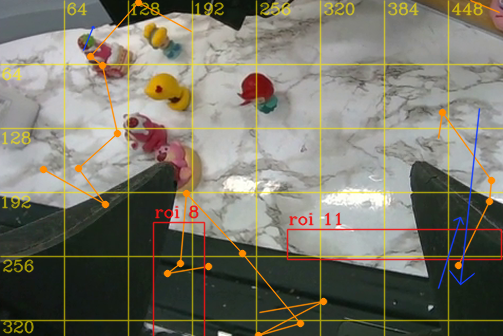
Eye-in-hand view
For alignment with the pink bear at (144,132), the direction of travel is left.
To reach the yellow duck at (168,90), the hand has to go left.
